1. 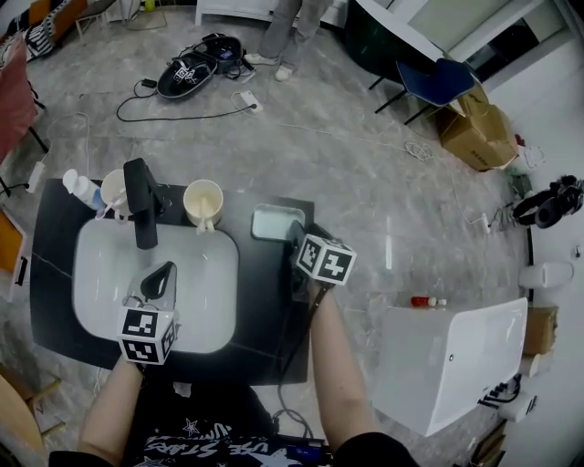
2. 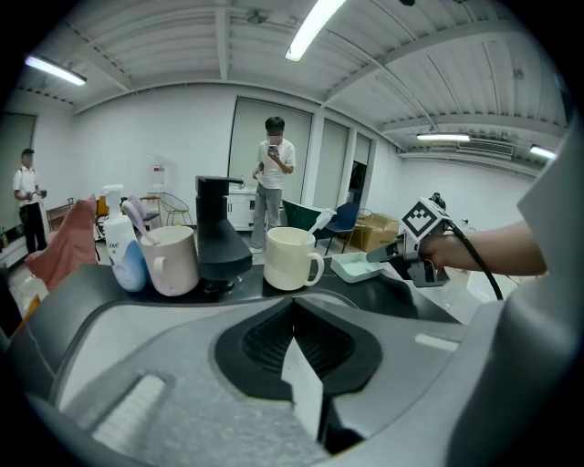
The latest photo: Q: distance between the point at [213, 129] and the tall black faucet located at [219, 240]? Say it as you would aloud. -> Two hundred seventy-seven centimetres.
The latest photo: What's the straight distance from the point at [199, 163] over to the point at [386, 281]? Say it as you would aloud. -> Two hundred seventy-six centimetres.
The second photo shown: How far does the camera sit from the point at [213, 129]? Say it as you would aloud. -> One hundred eighty-six centimetres.
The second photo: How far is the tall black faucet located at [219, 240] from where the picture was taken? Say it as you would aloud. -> Twelve centimetres.
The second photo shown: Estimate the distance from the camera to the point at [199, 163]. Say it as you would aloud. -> One hundred ninety-six centimetres.
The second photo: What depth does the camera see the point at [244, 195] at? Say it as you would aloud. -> Two hundred centimetres.
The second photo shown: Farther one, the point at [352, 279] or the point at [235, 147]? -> The point at [235, 147].
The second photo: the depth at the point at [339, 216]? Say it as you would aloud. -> Two hundred nineteen centimetres.
